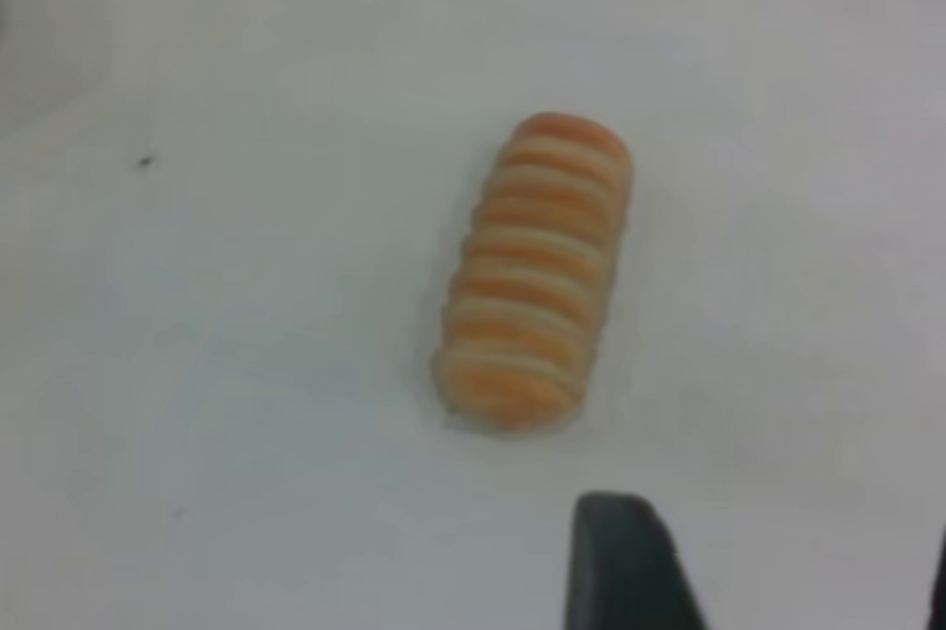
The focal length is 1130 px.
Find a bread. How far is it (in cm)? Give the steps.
Position in the image: (526, 312)
Edges: (462, 254), (608, 290)
Apparent size = sqrt((608 - 462)^2 + (290 - 254)^2) = 150 px
Real size: about 6.0 cm
Distance from the camera = focal length * real size / apparent size = 1130 * 6.0 / 150 = 45.2 cm
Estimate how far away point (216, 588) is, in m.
0.43
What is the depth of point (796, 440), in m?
0.45
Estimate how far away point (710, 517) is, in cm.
43.8
